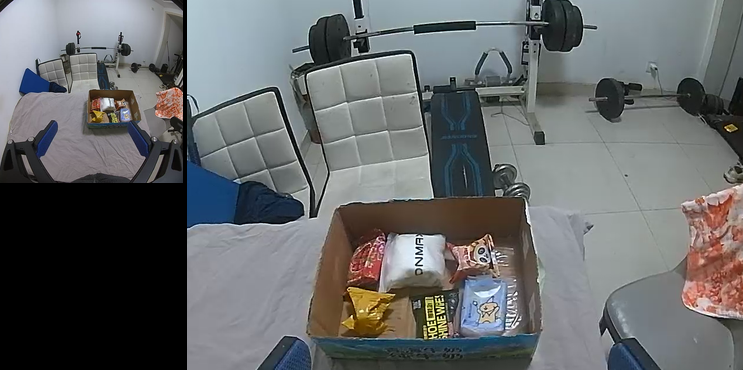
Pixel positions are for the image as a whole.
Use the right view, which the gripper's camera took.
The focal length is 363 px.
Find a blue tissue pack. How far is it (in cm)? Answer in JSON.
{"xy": [485, 308], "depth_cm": 55.1}
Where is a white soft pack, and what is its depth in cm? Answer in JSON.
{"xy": [416, 263], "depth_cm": 58.3}
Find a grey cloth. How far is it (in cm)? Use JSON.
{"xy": [238, 285], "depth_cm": 64.0}
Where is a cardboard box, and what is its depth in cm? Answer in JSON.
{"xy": [333, 267], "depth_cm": 57.7}
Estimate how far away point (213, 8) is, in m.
1.008
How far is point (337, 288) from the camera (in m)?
0.587
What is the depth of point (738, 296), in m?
0.755
